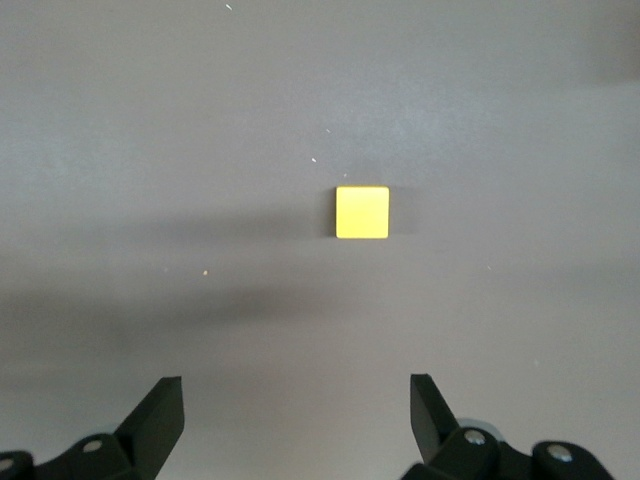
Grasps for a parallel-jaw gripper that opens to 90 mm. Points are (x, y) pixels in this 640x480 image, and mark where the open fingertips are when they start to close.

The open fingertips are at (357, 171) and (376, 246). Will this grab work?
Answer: Yes

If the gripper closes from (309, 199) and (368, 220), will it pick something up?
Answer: No

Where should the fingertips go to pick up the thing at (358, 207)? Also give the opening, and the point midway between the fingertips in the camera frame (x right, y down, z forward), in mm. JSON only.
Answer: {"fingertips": [[326, 210], [394, 209]], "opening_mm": 68, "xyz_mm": [38, -32, 393]}

